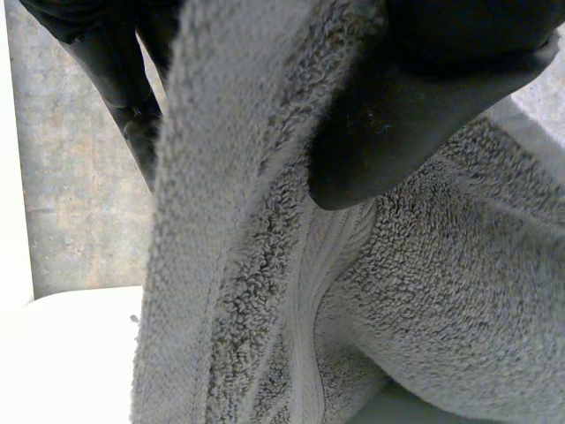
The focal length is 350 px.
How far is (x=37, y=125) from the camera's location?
1.722 ft

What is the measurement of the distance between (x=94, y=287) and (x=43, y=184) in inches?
7.31

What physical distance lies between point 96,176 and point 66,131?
0.263ft

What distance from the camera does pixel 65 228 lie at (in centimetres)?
55.9

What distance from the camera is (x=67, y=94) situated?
532 millimetres

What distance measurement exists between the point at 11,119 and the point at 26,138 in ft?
0.102

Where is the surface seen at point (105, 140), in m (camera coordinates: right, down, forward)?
(-0.289, -0.122, 0.560)

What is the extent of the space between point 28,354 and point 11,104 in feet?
1.220

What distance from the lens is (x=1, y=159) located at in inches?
20.31

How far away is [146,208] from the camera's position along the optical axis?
59.5 cm

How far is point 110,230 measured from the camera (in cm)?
58.2

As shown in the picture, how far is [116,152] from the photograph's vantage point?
0.568 m

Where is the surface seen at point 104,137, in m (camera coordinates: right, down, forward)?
(-0.290, -0.126, 0.558)

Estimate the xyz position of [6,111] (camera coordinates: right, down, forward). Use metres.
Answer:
(-0.410, -0.153, 0.510)

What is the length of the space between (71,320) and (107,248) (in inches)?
7.03

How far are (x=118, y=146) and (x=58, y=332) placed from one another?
0.991 feet

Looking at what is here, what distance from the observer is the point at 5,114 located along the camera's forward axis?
0.510 m

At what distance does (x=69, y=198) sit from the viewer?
554 millimetres
